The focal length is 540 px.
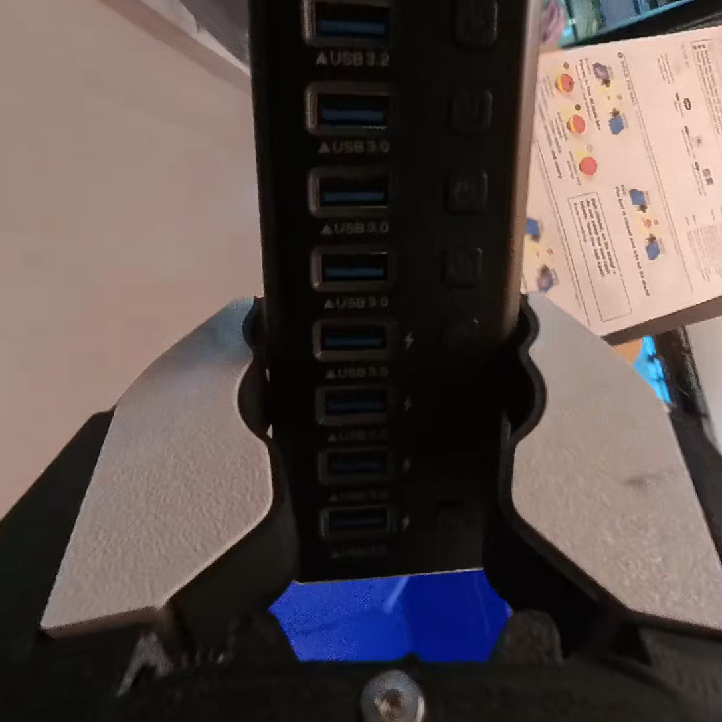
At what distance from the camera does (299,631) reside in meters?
0.287

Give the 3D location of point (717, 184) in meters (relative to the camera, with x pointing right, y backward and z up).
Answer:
(0.387, -0.547, 0.193)

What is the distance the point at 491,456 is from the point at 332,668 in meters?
0.065

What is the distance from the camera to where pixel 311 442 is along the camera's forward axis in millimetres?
108

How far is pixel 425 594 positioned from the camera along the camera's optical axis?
54.9 cm

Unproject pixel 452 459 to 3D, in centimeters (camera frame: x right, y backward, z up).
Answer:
(1.9, -11.1, -2.0)

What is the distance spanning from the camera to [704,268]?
1.767ft

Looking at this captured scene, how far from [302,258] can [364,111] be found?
27mm

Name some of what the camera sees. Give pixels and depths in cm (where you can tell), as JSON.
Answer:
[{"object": "hub", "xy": [374, 143], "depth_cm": 8.9}, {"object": "blue bin", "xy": [388, 612]}]

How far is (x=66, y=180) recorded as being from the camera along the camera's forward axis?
0.280 metres

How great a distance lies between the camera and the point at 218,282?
1.261 ft

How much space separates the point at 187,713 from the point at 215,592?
1.7 cm

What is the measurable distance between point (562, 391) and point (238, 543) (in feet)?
0.192

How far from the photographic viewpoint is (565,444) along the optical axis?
0.083 m

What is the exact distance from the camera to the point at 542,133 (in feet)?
1.650
